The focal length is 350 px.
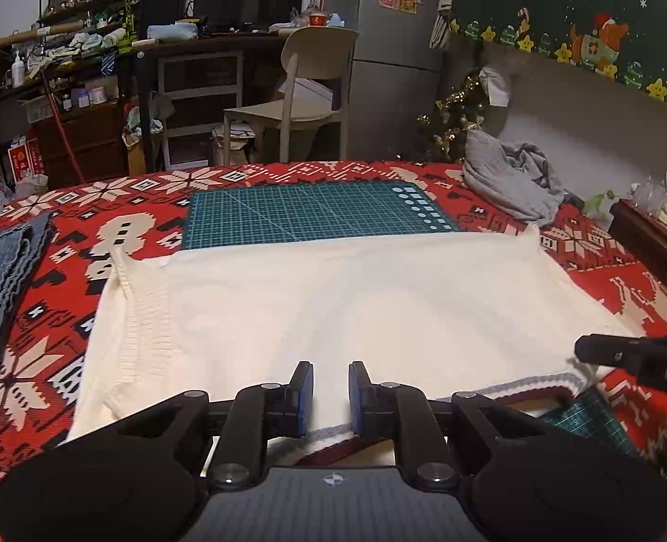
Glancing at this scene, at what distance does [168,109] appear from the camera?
1.510 m

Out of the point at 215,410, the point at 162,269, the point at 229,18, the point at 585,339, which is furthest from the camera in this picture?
the point at 229,18

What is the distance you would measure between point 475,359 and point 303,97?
5.112 ft

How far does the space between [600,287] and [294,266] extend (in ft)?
1.110

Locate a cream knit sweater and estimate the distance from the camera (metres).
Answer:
[359, 309], 0.238 metres

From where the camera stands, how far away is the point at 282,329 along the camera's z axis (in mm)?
217

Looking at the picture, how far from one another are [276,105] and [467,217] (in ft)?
3.572

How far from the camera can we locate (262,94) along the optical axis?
1.676 m

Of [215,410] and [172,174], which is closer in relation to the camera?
[215,410]

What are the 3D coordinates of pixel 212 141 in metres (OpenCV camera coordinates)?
(-0.636, -0.691, 1.684)

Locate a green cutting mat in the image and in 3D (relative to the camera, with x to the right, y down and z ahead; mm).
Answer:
(312,211), at (-23, -66, 381)

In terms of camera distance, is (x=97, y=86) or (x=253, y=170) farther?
(x=97, y=86)

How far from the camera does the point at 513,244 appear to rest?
0.326 m

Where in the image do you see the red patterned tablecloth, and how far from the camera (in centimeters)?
(54, 319), 21.4 centimeters

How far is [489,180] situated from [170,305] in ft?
1.434

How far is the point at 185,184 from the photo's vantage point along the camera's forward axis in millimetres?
430

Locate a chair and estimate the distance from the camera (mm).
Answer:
(318, 54), 973 mm

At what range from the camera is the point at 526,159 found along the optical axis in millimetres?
496

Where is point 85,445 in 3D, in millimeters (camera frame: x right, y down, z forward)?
(-54, 37, 54)

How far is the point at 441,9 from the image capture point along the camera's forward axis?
119.0 centimetres

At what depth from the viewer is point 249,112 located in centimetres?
111.5
